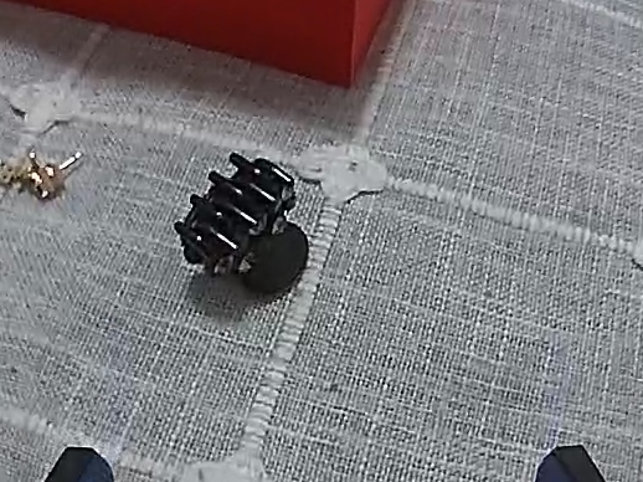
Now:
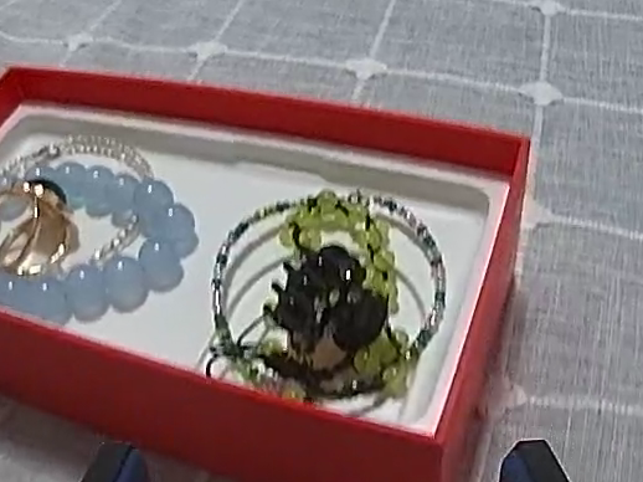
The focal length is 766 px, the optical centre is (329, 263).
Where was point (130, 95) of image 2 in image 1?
out of view
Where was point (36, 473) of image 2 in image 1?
out of view
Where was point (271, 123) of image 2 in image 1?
out of view
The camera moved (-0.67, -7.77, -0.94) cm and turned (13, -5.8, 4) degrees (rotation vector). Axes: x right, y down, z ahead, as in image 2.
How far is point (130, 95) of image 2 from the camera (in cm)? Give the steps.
Match in image 1: out of view, so can't triangulate
Depth ≈ 25.4 cm
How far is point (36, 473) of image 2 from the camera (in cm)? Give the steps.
Match in image 1: out of view, so can't triangulate
Depth ≈ 22.1 cm
